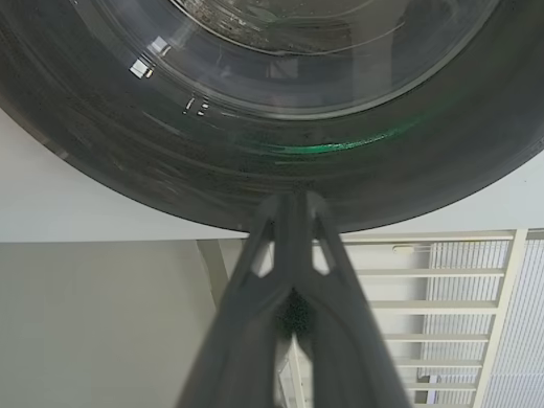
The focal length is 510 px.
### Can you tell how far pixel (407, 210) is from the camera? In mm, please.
407 mm

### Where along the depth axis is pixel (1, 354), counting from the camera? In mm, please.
765 mm

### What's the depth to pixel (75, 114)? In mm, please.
384 mm

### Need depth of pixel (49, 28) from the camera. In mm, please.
343 mm

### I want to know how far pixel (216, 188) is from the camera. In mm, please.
417 mm

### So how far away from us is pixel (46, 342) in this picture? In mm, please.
880 mm

